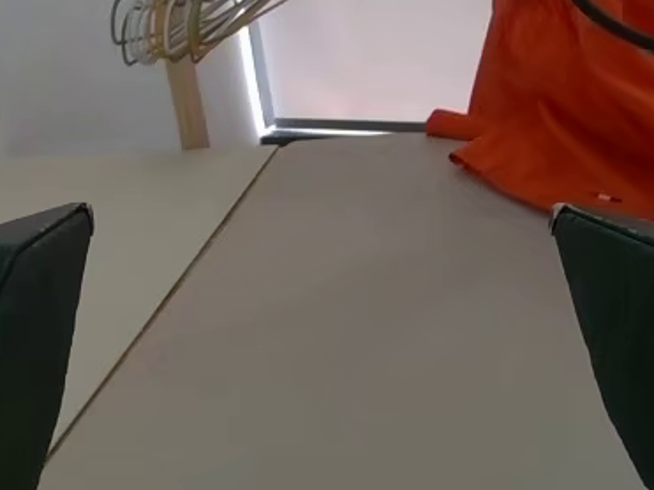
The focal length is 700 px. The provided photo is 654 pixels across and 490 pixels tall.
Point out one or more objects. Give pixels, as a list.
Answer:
- tabletop [450,244]

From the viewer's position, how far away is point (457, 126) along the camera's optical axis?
2.255ft

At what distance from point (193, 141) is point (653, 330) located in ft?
2.327

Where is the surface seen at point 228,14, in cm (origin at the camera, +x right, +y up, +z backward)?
(-9.8, 22.8, -66.6)

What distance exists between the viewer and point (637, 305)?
3.45 inches

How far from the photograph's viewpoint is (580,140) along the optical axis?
1.917ft

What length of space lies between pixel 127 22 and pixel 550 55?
37.2 cm

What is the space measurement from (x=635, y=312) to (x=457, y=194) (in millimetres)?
512

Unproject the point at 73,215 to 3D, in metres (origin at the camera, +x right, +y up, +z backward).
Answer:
(-0.036, 0.004, -0.095)

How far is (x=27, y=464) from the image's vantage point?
0.076m

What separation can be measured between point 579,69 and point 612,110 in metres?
0.043

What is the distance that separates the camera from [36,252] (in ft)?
0.257

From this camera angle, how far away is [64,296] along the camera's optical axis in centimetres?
9.1

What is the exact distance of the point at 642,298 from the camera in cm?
8.7

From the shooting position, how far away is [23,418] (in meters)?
0.074
